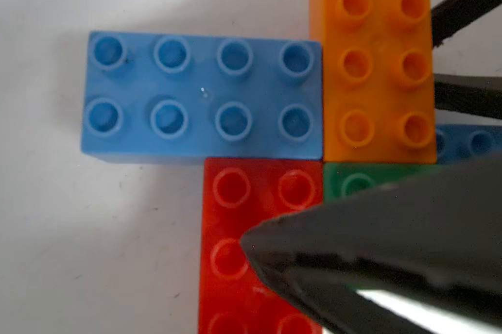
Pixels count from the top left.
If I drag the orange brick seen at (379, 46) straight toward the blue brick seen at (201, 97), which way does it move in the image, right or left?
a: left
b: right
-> a
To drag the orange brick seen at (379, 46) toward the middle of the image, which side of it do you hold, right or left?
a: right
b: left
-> b
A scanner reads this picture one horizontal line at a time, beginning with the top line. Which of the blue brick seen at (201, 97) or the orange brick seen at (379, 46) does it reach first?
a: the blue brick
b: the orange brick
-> b
